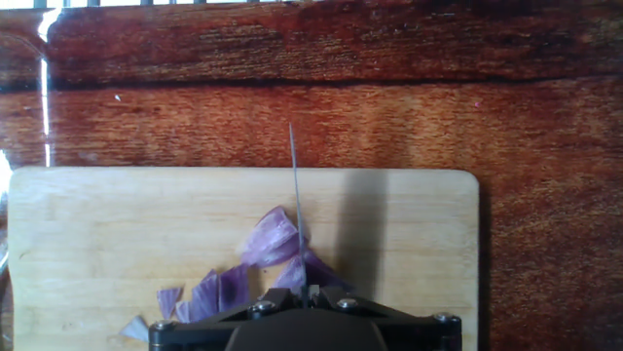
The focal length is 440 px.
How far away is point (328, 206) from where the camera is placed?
0.315 metres

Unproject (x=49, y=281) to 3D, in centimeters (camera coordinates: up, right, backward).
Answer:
(-7.7, -18.7, -31.1)

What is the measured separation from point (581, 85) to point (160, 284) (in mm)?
345

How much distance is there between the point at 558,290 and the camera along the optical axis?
0.334 meters

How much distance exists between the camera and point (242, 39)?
332 mm

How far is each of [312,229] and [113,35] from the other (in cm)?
20.7

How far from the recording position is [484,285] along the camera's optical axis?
333mm

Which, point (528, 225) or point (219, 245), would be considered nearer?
point (219, 245)

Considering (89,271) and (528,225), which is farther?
(528,225)

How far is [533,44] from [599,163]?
4.05 inches

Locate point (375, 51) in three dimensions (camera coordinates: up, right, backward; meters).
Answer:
(0.091, 0.046, -0.333)

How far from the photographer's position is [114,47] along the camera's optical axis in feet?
1.082

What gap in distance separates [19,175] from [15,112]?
0.167ft

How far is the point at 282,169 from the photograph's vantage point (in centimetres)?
31.8

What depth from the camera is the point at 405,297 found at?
1.034ft

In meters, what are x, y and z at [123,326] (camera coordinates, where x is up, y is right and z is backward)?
(-0.109, -0.135, -0.311)

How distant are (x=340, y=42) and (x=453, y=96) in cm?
9.5

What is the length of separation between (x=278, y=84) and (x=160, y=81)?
3.49 inches

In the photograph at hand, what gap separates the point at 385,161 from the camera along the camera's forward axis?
0.332 meters

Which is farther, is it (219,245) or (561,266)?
(561,266)

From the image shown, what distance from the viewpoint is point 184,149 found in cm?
33.0
